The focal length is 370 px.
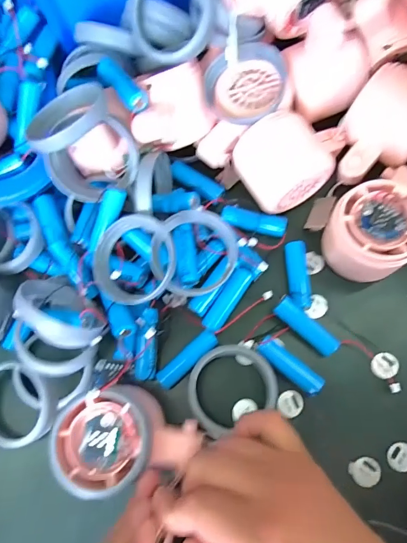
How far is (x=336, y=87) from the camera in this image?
0.272 meters

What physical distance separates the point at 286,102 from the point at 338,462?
0.815 feet

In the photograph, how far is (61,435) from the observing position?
0.708 feet

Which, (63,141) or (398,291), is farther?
(398,291)

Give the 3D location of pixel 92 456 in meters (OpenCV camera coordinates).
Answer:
(-0.063, 0.105, 0.211)

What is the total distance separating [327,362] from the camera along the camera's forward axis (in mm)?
261

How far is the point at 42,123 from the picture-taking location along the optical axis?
263 millimetres

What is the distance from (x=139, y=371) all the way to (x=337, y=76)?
0.827 ft

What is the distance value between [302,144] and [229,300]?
0.121 m

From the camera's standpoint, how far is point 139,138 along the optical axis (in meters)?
0.257

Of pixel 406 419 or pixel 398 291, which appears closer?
pixel 406 419

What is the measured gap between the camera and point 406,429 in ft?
0.808

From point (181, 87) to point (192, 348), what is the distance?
18.4 cm

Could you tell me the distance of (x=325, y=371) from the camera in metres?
0.261

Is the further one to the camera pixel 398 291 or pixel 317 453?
pixel 398 291

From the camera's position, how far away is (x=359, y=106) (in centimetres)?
26.3

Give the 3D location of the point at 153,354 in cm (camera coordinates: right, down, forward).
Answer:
(-3.5, 5.8, 26.3)

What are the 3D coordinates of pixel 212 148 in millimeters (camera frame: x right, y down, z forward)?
(7, -93, 285)

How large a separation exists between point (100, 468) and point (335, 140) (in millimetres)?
271

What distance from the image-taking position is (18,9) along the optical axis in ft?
0.929

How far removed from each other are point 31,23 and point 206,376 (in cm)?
30.0
